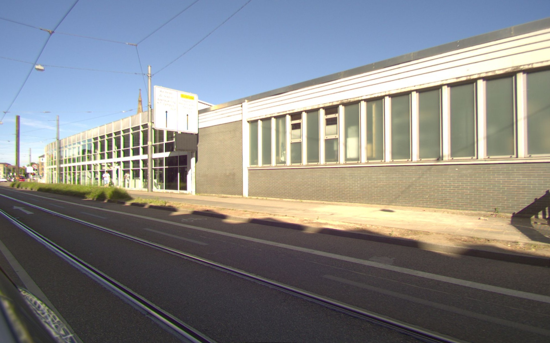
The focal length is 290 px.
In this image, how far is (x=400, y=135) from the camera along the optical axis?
11.3 metres

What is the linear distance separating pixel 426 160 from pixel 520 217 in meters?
3.20

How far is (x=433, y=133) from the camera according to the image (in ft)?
34.6

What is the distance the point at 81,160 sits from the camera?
37843 millimetres

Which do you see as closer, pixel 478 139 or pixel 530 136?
pixel 530 136

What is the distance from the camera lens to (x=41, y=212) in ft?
42.3

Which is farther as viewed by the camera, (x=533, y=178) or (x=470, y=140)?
(x=470, y=140)

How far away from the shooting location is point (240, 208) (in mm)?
12577

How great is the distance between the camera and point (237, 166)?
17.6 m

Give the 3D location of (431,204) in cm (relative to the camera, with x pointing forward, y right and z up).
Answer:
(1049, 589, -121)

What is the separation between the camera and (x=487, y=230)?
23.3ft

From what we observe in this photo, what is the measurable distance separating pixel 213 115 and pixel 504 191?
15.9 meters

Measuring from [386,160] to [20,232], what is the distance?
40.4ft

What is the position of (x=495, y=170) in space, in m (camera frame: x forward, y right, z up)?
(9.29, 7.31, 0.01)

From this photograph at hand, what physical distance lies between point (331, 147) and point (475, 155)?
5585 millimetres

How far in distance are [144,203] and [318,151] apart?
10.1 m

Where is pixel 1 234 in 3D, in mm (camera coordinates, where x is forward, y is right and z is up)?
(7494, -7066, -1645)

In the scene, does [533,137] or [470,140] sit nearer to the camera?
[533,137]

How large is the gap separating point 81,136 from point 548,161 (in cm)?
4454

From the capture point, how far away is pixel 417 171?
35.5ft

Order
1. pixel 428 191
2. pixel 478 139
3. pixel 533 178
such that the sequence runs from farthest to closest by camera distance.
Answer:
pixel 428 191, pixel 478 139, pixel 533 178

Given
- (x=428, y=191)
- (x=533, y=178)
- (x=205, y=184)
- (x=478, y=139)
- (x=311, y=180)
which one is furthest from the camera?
(x=205, y=184)

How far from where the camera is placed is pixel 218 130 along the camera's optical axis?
18.9 m
